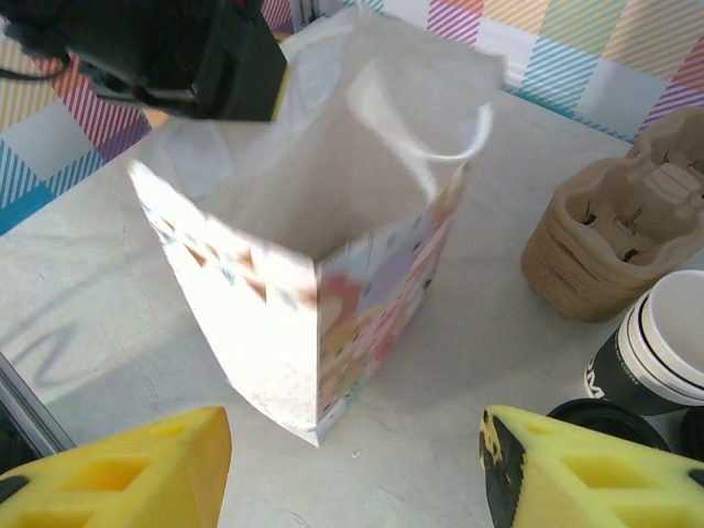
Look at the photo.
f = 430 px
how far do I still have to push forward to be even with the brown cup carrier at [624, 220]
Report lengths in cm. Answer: 30.4 cm or so.
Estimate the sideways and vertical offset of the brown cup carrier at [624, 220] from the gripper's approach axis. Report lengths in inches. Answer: Move the gripper 9.9 in to the right and 2.5 in down.
